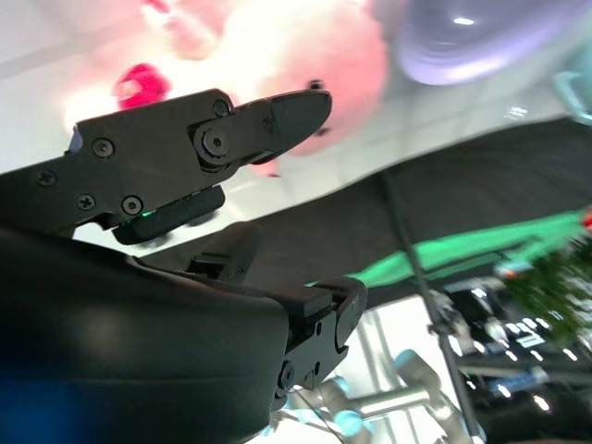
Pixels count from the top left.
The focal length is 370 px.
From this vantage point, how far off is pixel (405, 331)? (in feet)

4.6 feet

From this vantage point, how far off is pixel (548, 339)? (in feet)

8.1 feet

From this vantage point, how far off is pixel (402, 316)? (in feet)

4.6 feet

From this vantage point, how far off is pixel (193, 82)? (in feet)

1.0 feet

From this vantage point, how far off is pixel (450, 261)? (in feet)

3.4 feet

From this vantage point, how far off is pixel (430, 184)? (in feet)

2.9 feet

